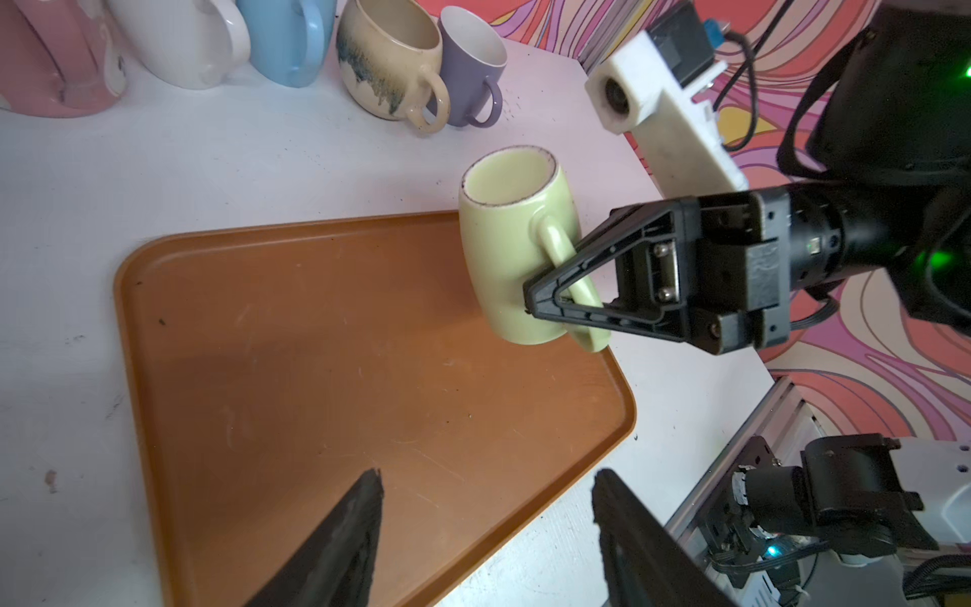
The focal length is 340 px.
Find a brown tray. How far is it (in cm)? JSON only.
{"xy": [318, 359], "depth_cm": 24.5}
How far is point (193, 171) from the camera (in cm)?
25.9
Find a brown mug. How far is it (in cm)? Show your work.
Position in the image: (389, 39)
Endpoints: (341, 73), (441, 59)
Span in pixels = √((441 - 341)² + (73 - 59)²) = 101 px
Real span ≈ 9.8 cm
Distance from the camera = focal length × real span / span in pixels = 340 × 9.8 / 101 = 33.0 cm
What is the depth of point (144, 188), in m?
0.24
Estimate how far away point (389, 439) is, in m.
0.25
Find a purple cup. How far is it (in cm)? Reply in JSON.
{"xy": [473, 61], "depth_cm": 36.5}
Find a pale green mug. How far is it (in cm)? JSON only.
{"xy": [517, 211], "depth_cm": 16.3}
